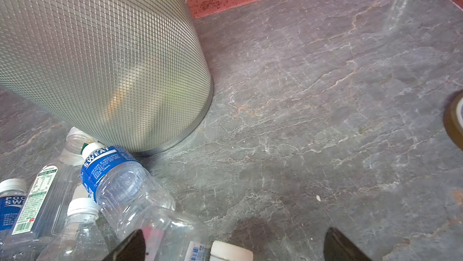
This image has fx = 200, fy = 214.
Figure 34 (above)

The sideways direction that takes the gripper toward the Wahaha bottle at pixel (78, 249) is left.
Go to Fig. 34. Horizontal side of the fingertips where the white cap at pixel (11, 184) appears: left
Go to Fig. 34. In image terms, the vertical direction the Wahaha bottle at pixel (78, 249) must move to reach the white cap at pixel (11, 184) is up.
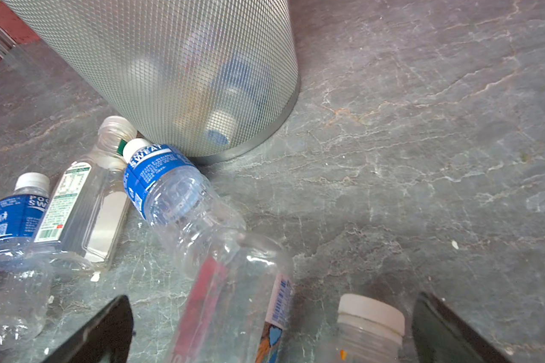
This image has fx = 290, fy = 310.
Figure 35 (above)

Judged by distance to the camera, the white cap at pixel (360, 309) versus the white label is closer.
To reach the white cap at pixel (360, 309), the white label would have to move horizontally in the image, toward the right.
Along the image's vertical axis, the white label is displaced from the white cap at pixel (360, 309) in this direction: up.
